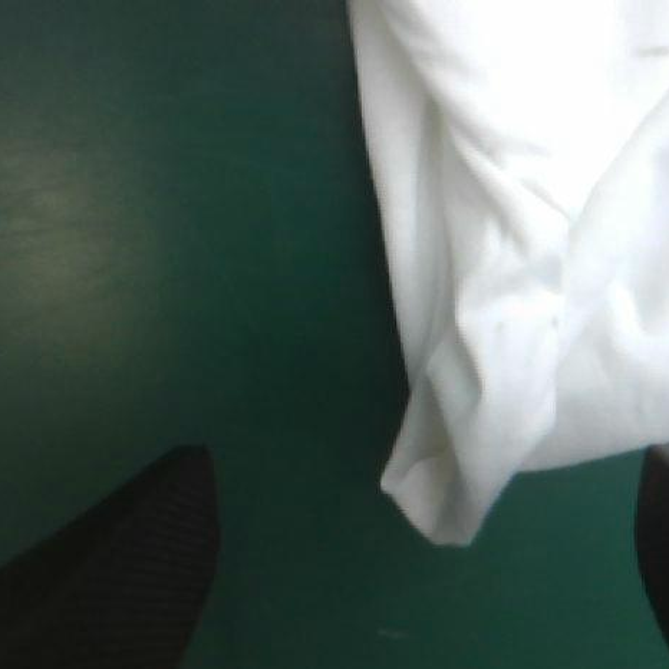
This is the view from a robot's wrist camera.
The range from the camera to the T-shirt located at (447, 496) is 5 inches.
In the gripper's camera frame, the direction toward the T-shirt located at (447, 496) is down.
